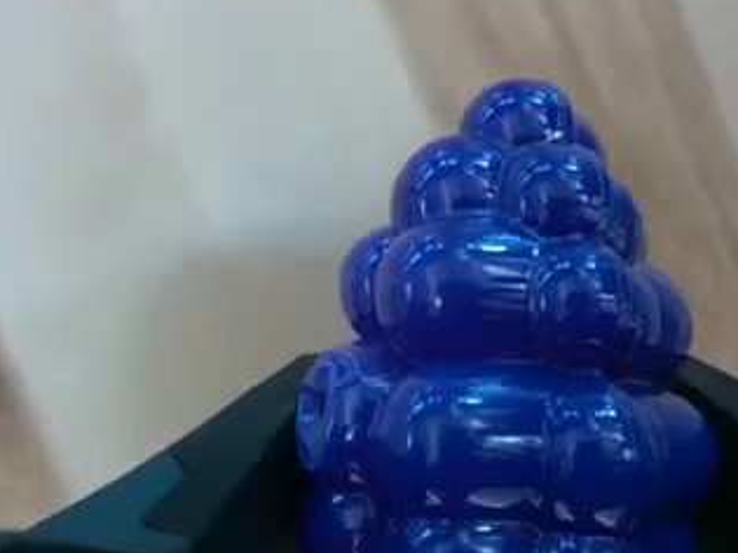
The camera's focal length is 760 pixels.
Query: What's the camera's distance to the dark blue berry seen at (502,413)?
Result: Somewhere near 7.4 centimetres.
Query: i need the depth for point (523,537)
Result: Looks like 7.3 centimetres.
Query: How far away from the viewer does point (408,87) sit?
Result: Somewhere near 13.1 centimetres.
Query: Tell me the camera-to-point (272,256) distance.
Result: Looks like 13.6 centimetres.
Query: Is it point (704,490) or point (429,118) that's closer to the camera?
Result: It's point (704,490).
